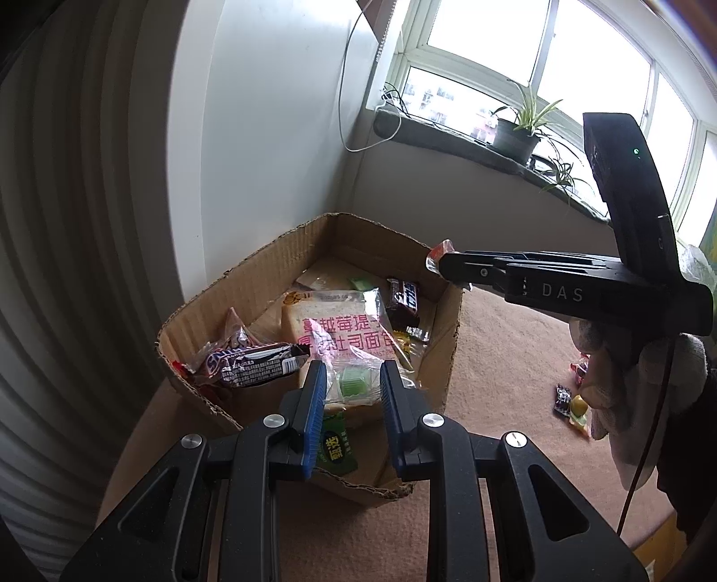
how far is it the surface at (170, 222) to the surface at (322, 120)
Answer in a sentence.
Between the surface at (170, 222) and the surface at (322, 120), the distance is 34.2 centimetres.
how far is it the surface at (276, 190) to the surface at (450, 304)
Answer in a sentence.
Between the surface at (276, 190) and the surface at (450, 304), the distance is 24.8 centimetres.
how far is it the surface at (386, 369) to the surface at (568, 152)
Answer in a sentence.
Between the surface at (386, 369) and the surface at (568, 152), the distance is 179.4 centimetres.
